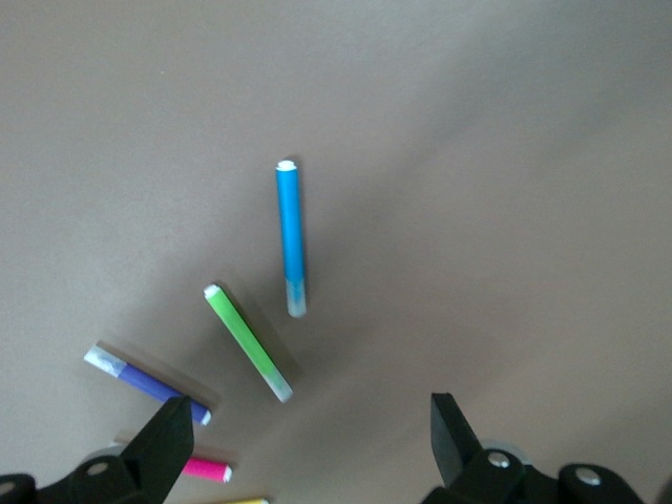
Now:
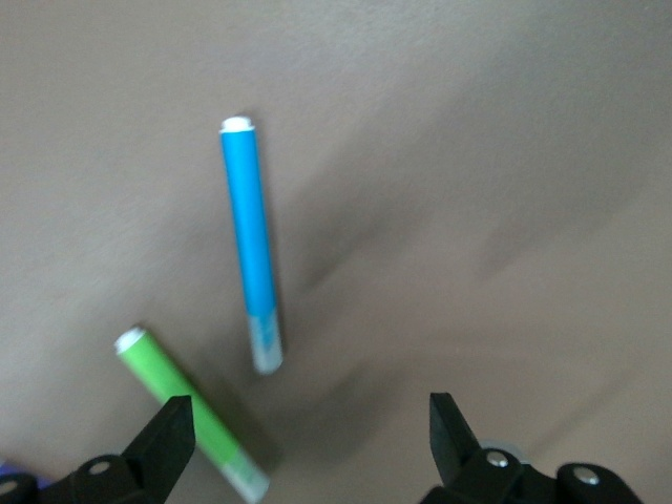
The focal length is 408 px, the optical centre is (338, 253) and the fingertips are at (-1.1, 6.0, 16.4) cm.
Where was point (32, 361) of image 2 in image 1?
[151, 300]
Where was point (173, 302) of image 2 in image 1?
[237, 264]
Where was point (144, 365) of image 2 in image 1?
[219, 309]
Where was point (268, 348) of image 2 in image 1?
[297, 301]
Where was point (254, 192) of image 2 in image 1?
[294, 209]
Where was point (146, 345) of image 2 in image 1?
[221, 295]
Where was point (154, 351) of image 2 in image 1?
[225, 299]
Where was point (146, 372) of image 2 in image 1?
[220, 313]
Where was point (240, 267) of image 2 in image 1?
[283, 250]
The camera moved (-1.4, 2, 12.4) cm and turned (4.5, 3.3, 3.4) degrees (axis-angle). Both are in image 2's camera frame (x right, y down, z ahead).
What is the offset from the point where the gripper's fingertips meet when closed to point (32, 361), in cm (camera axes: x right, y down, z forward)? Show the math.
In image 1: (151, 300)
Lens distortion: small
Corrected for the turn = (151, 300) rotated by (-4.5, -3.3, -3.4) degrees = (123, 347)
Parallax in x = 123 − 32 = 91 px
Pixels from centre = 123 − 338 = -215 px
Depth = (focal length × move right − pixels from centre × move ahead) ÷ parallax = (408 × (-1.4) − (-215) × 12.4) ÷ 91 = (-571.2 − (-2666)) ÷ 91 = 2094.8 ÷ 91 = 23.0 cm
Right of the camera ≈ -17.5 cm
Down from the camera ≈ 6.2 cm
Offset = (right, down, depth) − fingertips = (-17.5, 6.2, 23.0) − (-1.1, 6.0, 16.4) = (-16.4, 0.2, 6.6) cm
If I closed now, would that point be between the fingertips? no
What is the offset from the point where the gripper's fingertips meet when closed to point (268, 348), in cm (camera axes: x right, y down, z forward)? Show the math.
In image 1: (297, 301)
Lens distortion: small, but the parallax is too slight for a reliable depth
Estimated depth ≈ 22.5 cm
Right of the camera = (x − centre x) × depth ÷ focal length = (268 − 338) × 22.5 ÷ 408 = -3.9 cm
Down from the camera = (y − centre y) × depth ÷ focal length = (348 − 253) × 22.5 ÷ 408 = 5.2 cm
Offset = (right, down, depth) − fingertips = (-3.9, 5.2, 22.5) − (-1.1, 6.0, 16.4) = (-2.8, -0.8, 6.1) cm
If I closed now, would that point be between the fingertips? no
